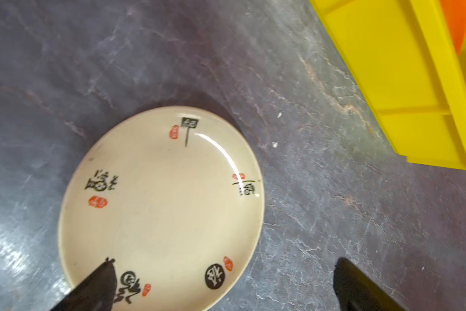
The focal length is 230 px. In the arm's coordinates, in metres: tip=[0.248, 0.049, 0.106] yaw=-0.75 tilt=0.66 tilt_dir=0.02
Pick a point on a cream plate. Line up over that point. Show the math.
Cream plate: at (163, 204)
Going straight down, the gripper lands at: (163, 211)
Offset right in the picture ≈ 0.000 m
Offset up in the picture ≈ 0.006 m
Picture right, in the arm's axes = (cos(yaw), sin(yaw)) = (cos(-0.75), sin(-0.75)) = (0.732, -0.682)
Picture up, in the arm's axes = (-sin(yaw), cos(yaw)) = (0.682, 0.732)
Move = offset right * picture right + offset up * picture up = 0.000 * (0.732, -0.682) + 0.006 * (0.682, 0.732) = (0.004, 0.004) m
Target = tip + move = (0.248, 0.049) + (0.004, 0.004) = (0.252, 0.053) m
Distance to move = sqrt(0.004^2 + 0.004^2) = 0.006 m
Lined up already (within 0.02 m)? 0.006 < 0.02, so yes
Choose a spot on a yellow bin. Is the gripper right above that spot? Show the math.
Yellow bin: at (439, 97)
Going straight down, the gripper lands at: (163, 211)
Offset right in the picture ≈ 0.268 m
Offset up in the picture ≈ 0.091 m
Picture right, in the arm's axes = (cos(yaw), sin(yaw)) = (cos(-0.75), sin(-0.75)) = (0.732, -0.682)
Picture up, in the arm's axes = (-sin(yaw), cos(yaw)) = (0.682, 0.732)
Move = offset right * picture right + offset up * picture up = 0.268 * (0.732, -0.682) + 0.091 * (0.682, 0.732) = (0.258, -0.116) m
Target = tip + move = (0.248, 0.049) + (0.258, -0.116) = (0.506, -0.067) m
Distance to move = sqrt(0.258^2 + (-0.116)^2) = 0.283 m
Lined up (within 0.02 m)? 0.283 >= 0.02, so no
